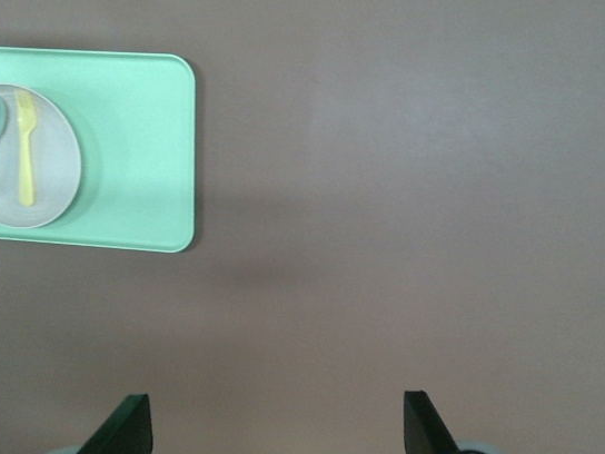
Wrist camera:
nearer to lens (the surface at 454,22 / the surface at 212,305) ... The surface at 454,22.
